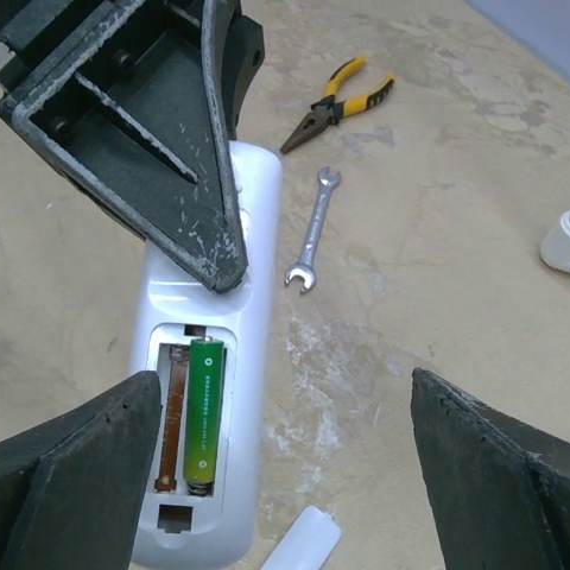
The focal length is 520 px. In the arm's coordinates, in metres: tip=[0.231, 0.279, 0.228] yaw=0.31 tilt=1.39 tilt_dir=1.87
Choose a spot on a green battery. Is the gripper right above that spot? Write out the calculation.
Green battery: at (207, 362)
Spot straight below the gripper: (267, 516)
Error right in the picture ≈ -0.023 m
Error up in the picture ≈ 0.010 m
Picture right, in the arm's axes = (cos(yaw), sin(yaw)) = (cos(0.31), sin(0.31)) = (0.952, 0.305)
Picture up, in the arm's axes = (-sin(yaw), cos(yaw)) = (-0.305, 0.952)
Move = error right × picture right + error up × picture up = -0.023 × (0.952, 0.305) + 0.010 × (-0.305, 0.952) = (-0.025, 0.003) m
Goal = tip + move = (0.231, 0.279) + (-0.025, 0.003) = (0.206, 0.282) m
Distance to move = √((-0.025)² + 0.003²) = 0.025 m
Lined up (within 0.02 m)? 0.025 ≥ 0.02, so no
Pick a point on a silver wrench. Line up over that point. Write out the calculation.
Silver wrench: at (302, 270)
Spot straight below the gripper: (267, 516)
Error right in the picture ≈ 0.023 m
Error up in the picture ≈ 0.184 m
Picture right, in the arm's axes = (cos(yaw), sin(yaw)) = (cos(0.31), sin(0.31)) = (0.952, 0.305)
Picture up, in the arm's axes = (-sin(yaw), cos(yaw)) = (-0.305, 0.952)
Move = error right × picture right + error up × picture up = 0.023 × (0.952, 0.305) + 0.184 × (-0.305, 0.952) = (-0.034, 0.182) m
Goal = tip + move = (0.231, 0.279) + (-0.034, 0.182) = (0.197, 0.461) m
Distance to move = √((-0.034)² + 0.182²) = 0.185 m
Lined up before the move (within 0.02 m)? 0.185 ≥ 0.02, so no
